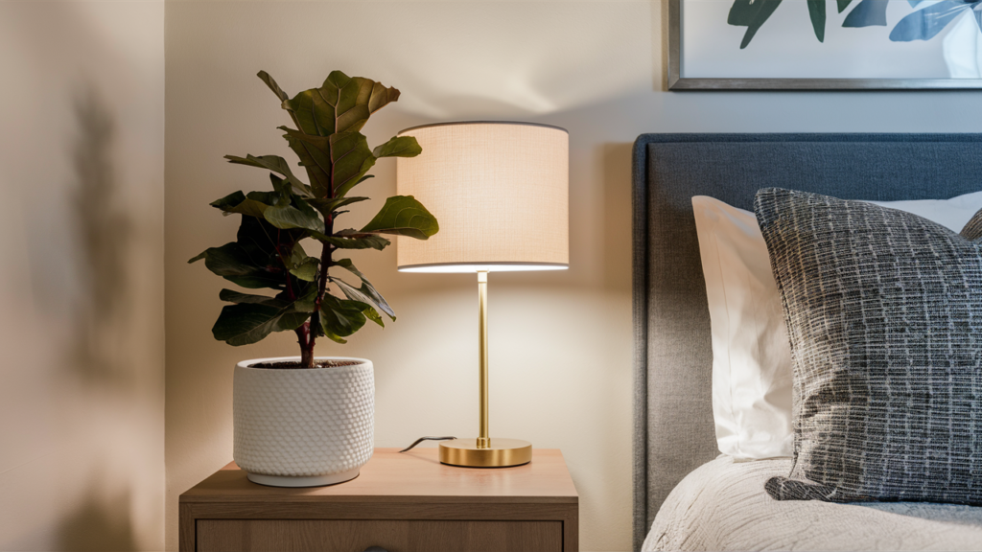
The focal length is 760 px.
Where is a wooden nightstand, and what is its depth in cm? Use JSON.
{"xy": [392, 510], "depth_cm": 107.6}
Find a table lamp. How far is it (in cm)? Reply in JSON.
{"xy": [487, 230], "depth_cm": 118.1}
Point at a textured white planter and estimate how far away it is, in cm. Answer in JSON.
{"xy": [302, 422], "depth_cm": 108.5}
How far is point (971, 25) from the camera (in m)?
1.438
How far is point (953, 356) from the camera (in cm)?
92.5
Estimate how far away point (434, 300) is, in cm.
145.8
